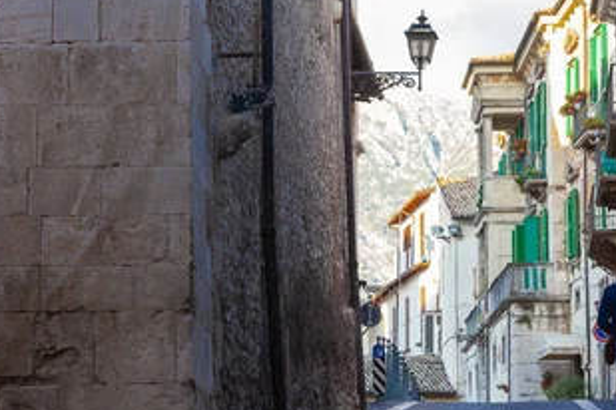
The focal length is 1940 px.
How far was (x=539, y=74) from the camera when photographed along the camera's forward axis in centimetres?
5326

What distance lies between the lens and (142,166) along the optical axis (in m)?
11.8

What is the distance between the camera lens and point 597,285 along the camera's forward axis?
45.5 meters

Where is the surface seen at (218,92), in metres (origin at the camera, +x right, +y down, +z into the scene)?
(-0.61, -0.77, 13.32)

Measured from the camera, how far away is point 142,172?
1180cm

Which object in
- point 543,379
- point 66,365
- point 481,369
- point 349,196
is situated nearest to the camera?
point 66,365

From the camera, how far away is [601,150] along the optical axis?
37.7 m

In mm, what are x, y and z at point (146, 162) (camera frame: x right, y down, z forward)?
(-977, -259, 11808)

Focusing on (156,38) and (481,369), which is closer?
(156,38)

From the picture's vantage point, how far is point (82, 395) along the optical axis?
1158cm

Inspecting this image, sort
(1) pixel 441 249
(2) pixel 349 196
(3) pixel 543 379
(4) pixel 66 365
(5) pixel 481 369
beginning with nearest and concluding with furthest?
(4) pixel 66 365
(2) pixel 349 196
(3) pixel 543 379
(5) pixel 481 369
(1) pixel 441 249

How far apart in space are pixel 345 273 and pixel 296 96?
5953 millimetres

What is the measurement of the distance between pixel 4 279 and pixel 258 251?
432 cm

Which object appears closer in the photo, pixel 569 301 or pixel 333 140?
pixel 333 140

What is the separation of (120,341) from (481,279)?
5065 cm

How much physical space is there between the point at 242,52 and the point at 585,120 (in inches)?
1108

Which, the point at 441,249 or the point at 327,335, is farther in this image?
the point at 441,249

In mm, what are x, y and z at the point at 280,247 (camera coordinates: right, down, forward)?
(-250, 383, 17395)

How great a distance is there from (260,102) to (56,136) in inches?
84.9

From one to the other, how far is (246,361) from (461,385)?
53635 millimetres

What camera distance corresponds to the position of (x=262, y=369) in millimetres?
15587

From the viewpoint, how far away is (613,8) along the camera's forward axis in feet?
132

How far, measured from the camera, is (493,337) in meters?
56.4
